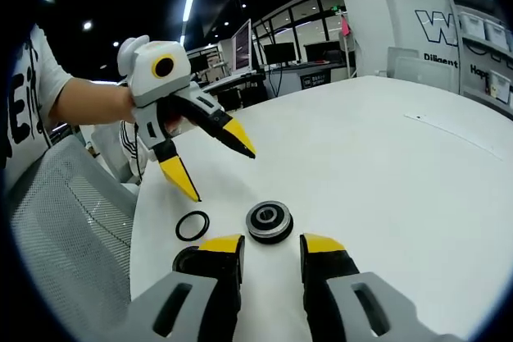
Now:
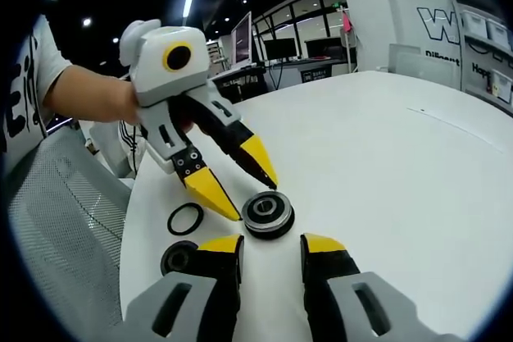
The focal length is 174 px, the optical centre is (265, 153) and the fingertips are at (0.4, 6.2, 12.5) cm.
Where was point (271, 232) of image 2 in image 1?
[272, 238]
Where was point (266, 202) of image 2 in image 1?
[268, 211]
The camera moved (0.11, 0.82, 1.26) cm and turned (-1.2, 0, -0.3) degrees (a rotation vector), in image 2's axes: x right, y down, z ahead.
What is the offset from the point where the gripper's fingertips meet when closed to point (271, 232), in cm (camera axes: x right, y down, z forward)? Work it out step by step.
Match in image 1: (272, 238)
Lens distortion: small
Without the rotation = (272, 238) rotated by (1.2, 0, 0.3) degrees = (271, 234)
Parallax in y = 234 - 232 = 2 px, too small to triangulate
Estimated depth: about 12.6 cm
Right of the camera: about 0.5 cm
Down from the camera: about 6.1 cm
Offset = (right, down, depth) - fingertips = (0.5, 6.1, 12.6) - (0.4, 6.2, 12.5) = (0.1, -0.1, 0.1) cm
Between the fingers? yes
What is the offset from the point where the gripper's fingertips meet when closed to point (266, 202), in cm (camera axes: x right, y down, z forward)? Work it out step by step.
Match in image 1: (268, 211)
Lens distortion: small
Without the rotation = (268, 211) rotated by (1.2, 0, 0.3) degrees = (268, 207)
Parallax in y = 207 - 202 = 5 px, too small to triangulate
Estimated depth: about 14.2 cm
Right of the camera = (x - centre x) * depth / focal length = (266 - 265) * 14.2 / 174 = 0.1 cm
Down from the camera = (y - centre y) * depth / focal length = (202 - 153) * 14.2 / 174 = 4.0 cm
Offset = (right, down, depth) - fingertips = (0.1, 4.0, 14.2) - (0.4, 6.2, 12.5) = (-0.3, -2.2, 1.7) cm
Between the fingers? no
